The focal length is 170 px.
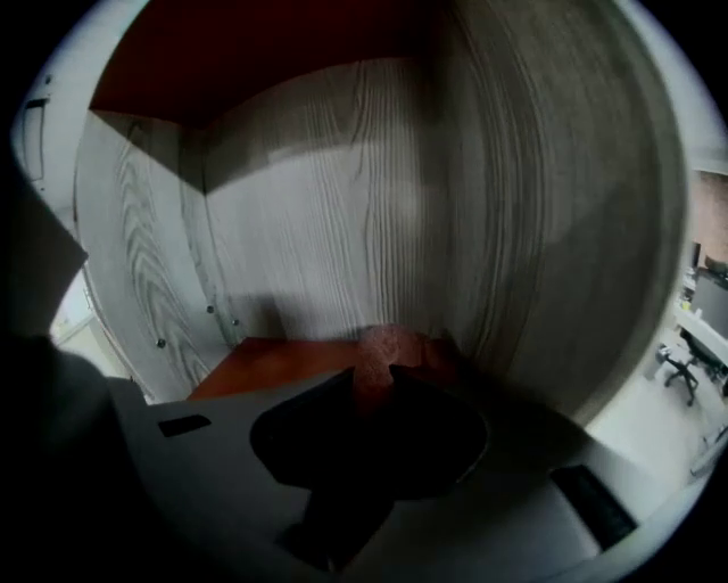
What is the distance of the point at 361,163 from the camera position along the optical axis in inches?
4.58

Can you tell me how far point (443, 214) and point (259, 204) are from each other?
0.533 ft

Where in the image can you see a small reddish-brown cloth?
(379, 349)

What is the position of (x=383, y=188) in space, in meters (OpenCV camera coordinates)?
(0.013, -0.077, 0.122)

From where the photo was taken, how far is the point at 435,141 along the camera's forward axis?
4.00 inches

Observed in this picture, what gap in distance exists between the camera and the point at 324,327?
7.08 inches

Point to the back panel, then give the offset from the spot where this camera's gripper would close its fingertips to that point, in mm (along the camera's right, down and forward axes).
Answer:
[319,227], offset (-34, -106, 33)

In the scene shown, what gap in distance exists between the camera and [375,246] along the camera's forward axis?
140 mm

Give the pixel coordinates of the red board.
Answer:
(273, 362)

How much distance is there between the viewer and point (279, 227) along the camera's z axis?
14.4 centimetres

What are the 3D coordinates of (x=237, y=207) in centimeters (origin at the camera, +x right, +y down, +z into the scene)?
(-13.1, -8.1, 14.0)

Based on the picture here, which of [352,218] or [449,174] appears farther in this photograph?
[352,218]

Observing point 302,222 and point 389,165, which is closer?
point 389,165

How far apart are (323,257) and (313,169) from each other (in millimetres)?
77

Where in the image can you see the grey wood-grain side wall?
(547, 227)

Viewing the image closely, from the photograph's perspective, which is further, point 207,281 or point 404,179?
point 207,281

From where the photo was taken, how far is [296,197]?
0.132 m

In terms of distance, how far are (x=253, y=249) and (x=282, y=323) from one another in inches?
3.47

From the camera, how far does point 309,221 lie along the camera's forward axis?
13.9cm

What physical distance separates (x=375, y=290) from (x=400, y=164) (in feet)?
0.351

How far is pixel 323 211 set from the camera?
13.4 cm
